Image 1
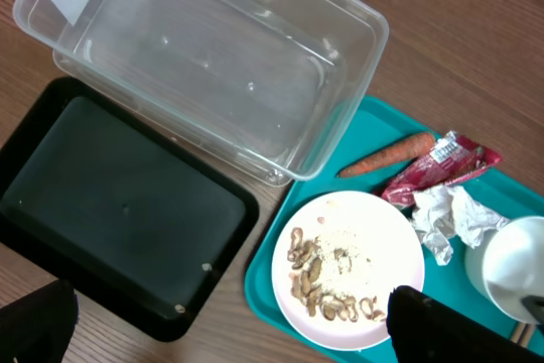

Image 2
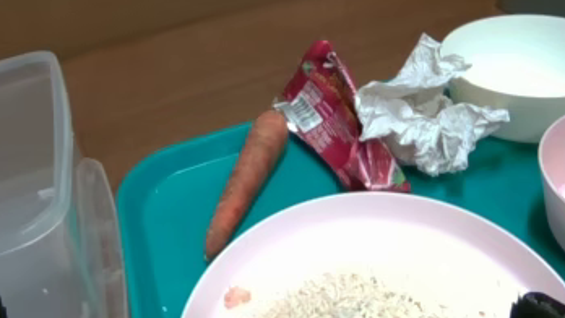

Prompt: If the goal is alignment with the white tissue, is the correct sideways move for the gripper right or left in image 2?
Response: Right

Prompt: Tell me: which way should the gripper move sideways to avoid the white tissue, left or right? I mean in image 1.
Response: Left

